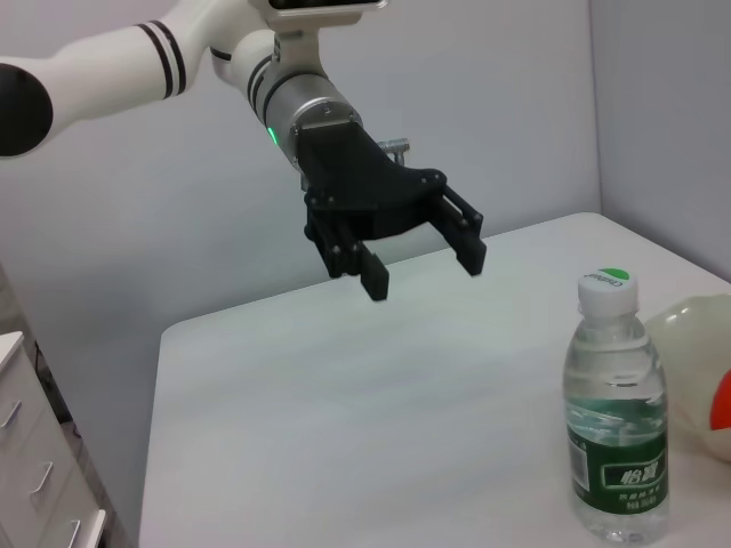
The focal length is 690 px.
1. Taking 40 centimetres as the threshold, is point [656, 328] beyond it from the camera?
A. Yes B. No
A.
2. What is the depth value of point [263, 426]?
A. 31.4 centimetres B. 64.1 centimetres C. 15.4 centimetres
B.
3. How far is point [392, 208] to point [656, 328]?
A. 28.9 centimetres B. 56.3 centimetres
A.
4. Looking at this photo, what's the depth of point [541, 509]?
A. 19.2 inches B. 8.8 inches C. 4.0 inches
A.
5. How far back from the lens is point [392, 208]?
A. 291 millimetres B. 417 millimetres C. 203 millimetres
B.
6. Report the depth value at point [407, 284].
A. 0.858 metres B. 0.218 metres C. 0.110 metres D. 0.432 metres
A.
